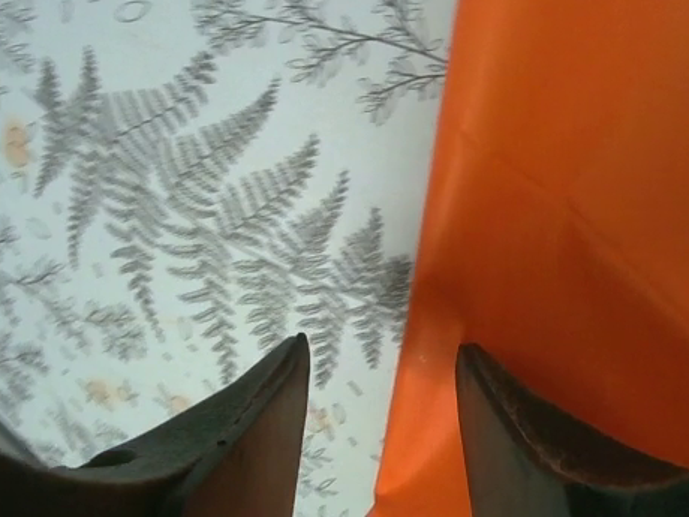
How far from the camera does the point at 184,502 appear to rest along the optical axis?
6.0 cm

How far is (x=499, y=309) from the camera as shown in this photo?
14.7 centimetres

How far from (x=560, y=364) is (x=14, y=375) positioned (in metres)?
0.23

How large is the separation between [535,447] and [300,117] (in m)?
0.11

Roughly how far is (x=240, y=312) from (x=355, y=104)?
7.7 centimetres

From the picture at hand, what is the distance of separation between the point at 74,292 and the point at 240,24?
12.3 cm

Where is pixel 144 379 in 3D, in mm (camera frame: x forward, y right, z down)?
(221, -73, 45)

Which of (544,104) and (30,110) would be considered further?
(30,110)

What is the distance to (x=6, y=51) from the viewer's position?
203 mm

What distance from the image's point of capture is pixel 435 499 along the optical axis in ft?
0.56

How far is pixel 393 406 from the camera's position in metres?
0.17

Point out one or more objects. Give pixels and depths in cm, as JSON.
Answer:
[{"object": "counter", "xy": [132, 146], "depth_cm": 19.0}]

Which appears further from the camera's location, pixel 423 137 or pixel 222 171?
pixel 222 171

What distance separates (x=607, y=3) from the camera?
0.12 m

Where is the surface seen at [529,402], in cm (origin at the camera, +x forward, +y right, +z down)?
(9.9, 3.2, 2.5)

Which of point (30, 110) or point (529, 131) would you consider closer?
point (529, 131)

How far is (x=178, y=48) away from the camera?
0.17m

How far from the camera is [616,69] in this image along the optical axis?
4.63 inches
